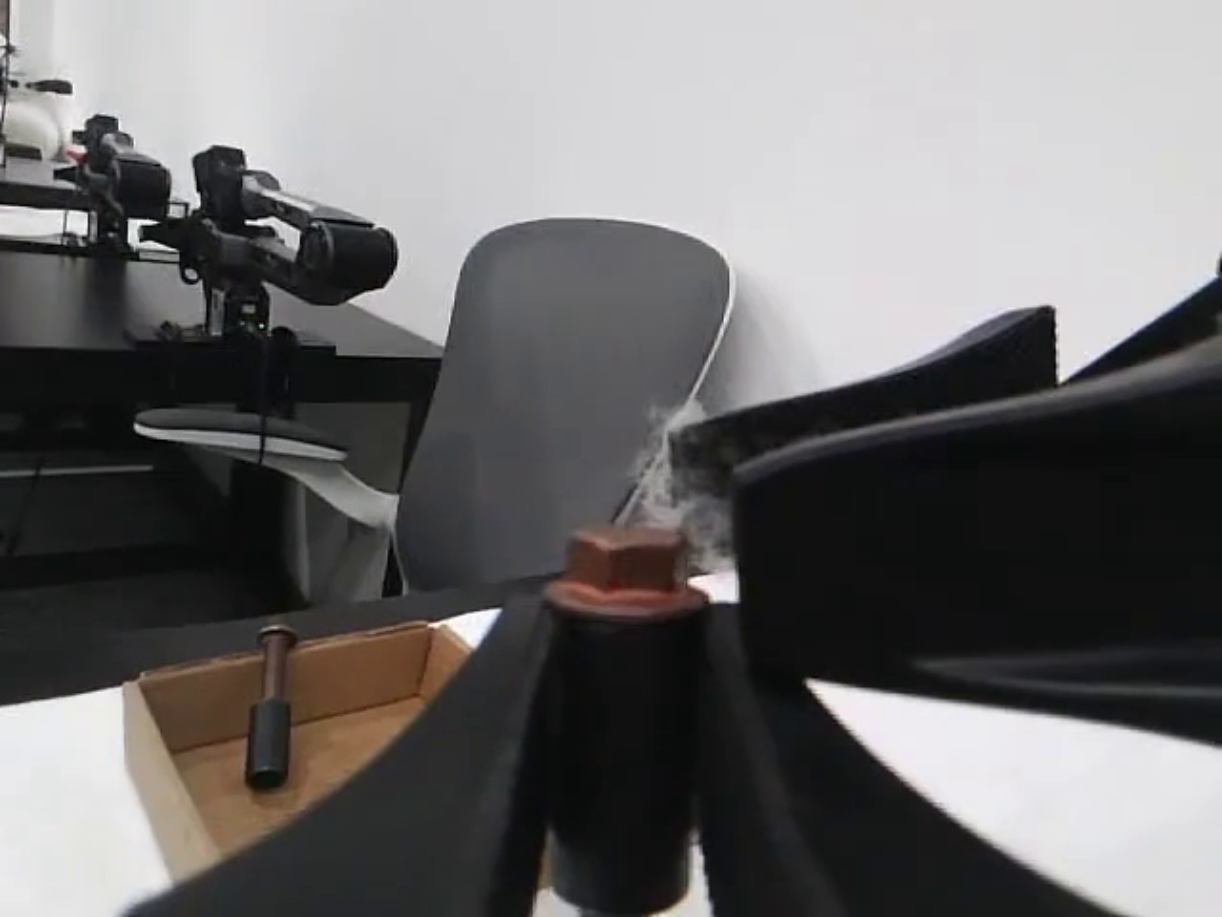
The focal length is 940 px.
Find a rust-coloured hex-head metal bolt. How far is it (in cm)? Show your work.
Position in the image: (270, 734)
Opposite edges: (265, 790), (278, 625)
Apparent size = sqrt((278 - 265)**2 + (790 - 625)**2) = 166 px
True size ~ 7.6 cm
Depth = focal length * true size / apparent size = 940 * 7.6 / 166 = 43.0 cm
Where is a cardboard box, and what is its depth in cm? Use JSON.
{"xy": [358, 686], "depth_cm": 48.3}
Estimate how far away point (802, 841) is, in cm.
6.8
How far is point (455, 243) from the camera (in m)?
1.435
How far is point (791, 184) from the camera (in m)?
0.935
